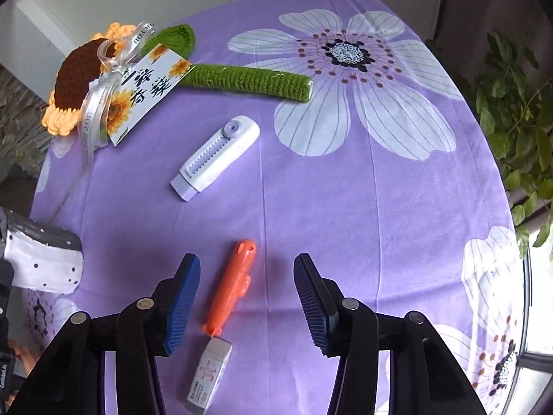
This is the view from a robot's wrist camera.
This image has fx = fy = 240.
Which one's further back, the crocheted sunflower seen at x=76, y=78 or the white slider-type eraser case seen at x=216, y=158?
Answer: The crocheted sunflower.
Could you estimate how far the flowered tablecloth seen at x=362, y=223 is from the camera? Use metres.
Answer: 0.136 metres.
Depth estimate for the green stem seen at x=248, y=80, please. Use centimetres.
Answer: 18.1 centimetres.
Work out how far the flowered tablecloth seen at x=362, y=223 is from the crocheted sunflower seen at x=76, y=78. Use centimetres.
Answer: 36.4 centimetres.
